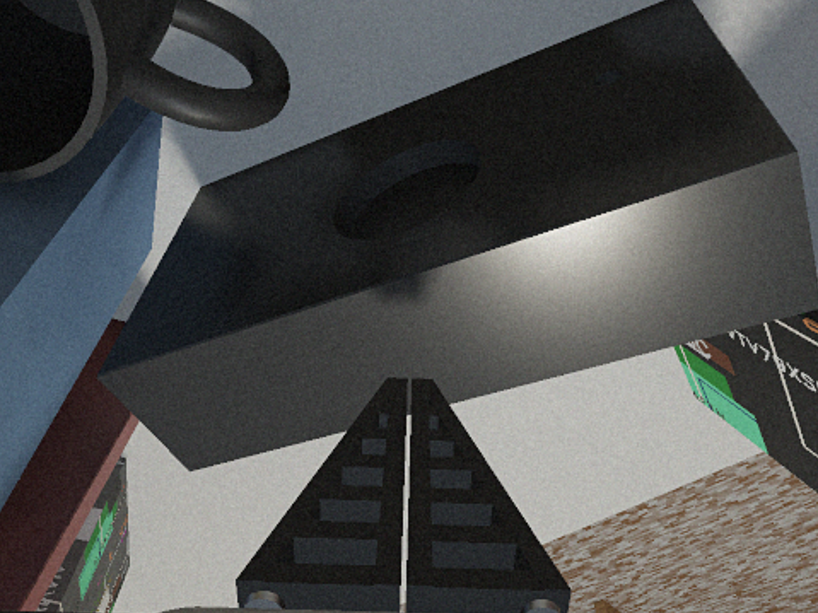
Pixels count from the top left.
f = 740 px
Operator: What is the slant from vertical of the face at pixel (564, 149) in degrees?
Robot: 0°.
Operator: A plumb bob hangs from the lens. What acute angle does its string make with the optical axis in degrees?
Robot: 40°.
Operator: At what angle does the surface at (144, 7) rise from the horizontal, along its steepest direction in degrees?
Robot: 88°.
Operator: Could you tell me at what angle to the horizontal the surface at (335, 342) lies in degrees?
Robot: 0°.
